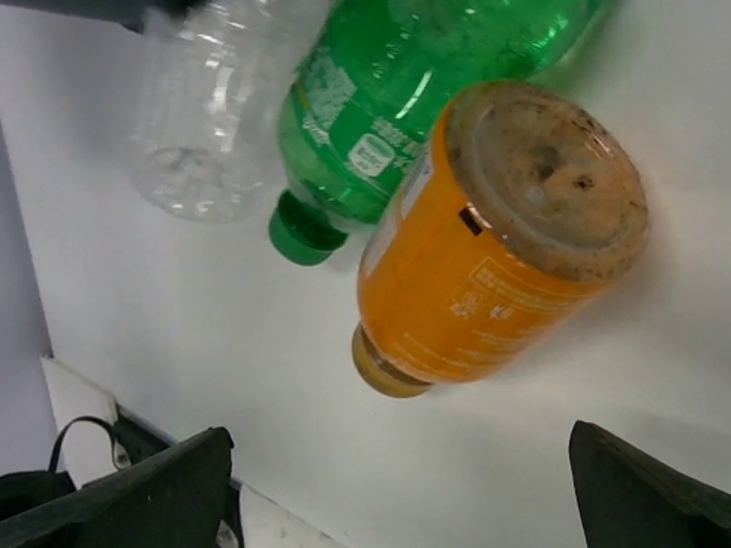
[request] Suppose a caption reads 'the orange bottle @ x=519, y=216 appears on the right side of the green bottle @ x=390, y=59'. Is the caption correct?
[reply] yes
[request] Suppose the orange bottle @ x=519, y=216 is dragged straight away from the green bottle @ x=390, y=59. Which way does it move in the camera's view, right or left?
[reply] right
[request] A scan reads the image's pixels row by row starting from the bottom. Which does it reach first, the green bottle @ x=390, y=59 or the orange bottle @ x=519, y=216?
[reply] the orange bottle
